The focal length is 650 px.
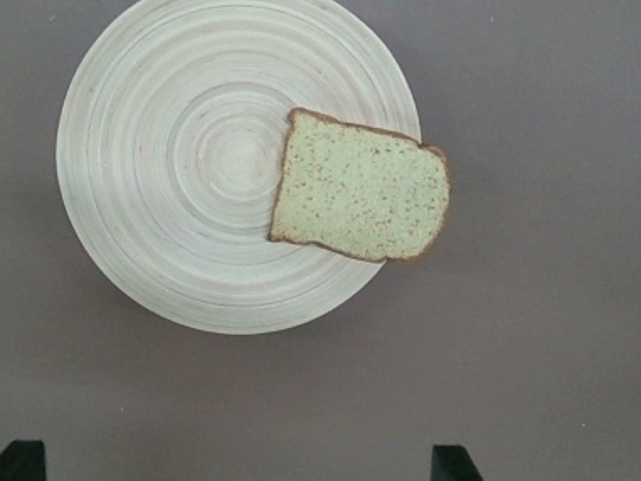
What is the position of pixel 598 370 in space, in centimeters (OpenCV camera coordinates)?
(27.3, 12.8, 66.4)

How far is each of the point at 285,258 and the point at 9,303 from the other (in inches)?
9.99

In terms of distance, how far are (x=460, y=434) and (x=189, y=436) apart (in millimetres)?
268

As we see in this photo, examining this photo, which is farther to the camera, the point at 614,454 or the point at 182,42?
the point at 614,454

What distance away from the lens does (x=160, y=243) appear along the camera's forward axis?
0.56 meters

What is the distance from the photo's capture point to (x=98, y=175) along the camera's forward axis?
0.53m

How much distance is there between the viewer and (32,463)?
0.470 ft

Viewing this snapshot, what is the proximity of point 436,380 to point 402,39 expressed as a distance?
32.4 cm

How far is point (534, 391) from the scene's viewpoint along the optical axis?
0.66 m

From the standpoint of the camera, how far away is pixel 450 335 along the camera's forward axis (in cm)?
63.6

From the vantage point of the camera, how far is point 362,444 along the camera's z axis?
0.66 metres

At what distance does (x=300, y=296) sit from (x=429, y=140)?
18.1 centimetres

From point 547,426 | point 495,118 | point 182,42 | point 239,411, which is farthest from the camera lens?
point 547,426

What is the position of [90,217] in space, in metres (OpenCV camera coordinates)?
(-0.193, -0.019, 0.534)

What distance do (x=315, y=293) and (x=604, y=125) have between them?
302 mm

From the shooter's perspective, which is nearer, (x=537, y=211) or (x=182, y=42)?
(x=182, y=42)

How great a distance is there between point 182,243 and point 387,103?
212 mm

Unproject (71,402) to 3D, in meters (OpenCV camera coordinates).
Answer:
(-0.235, 0.153, 0.608)

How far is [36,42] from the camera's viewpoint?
52.2 cm

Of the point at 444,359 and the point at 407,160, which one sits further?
the point at 444,359

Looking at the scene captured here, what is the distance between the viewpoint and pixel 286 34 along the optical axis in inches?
20.51

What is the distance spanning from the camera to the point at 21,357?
0.59m

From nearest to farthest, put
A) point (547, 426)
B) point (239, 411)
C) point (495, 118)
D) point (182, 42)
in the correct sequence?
1. point (182, 42)
2. point (495, 118)
3. point (239, 411)
4. point (547, 426)
